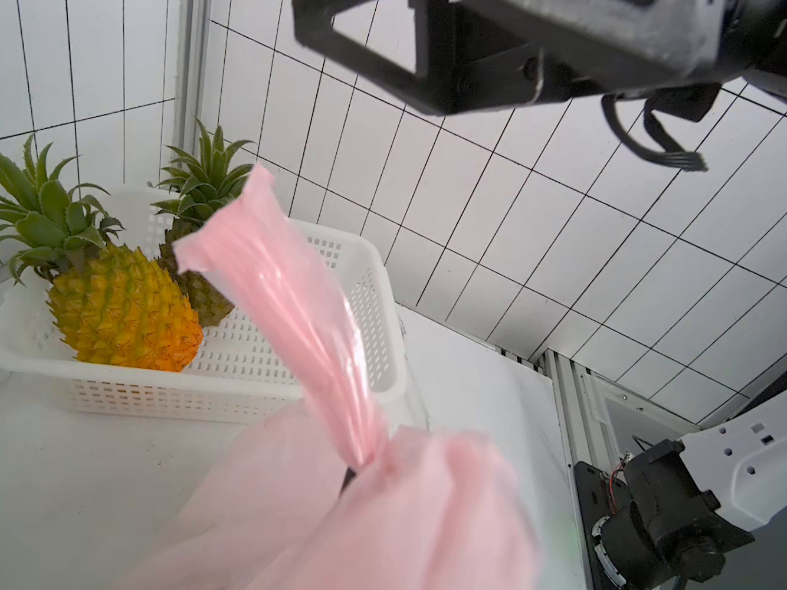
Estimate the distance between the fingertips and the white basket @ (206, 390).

26.5 centimeters in a straight line.

